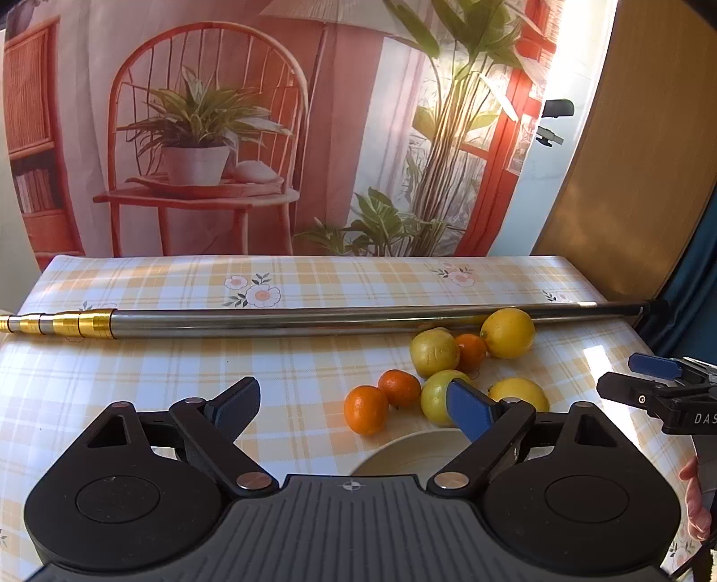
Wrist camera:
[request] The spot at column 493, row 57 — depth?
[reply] About 49.5 cm.
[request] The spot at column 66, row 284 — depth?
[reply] About 31.1 cm.
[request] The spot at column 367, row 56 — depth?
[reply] About 48.6 cm.
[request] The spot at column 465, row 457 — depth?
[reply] About 6.8 cm.
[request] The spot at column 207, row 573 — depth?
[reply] About 3.4 cm.
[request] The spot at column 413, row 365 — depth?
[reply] About 31.9 cm.
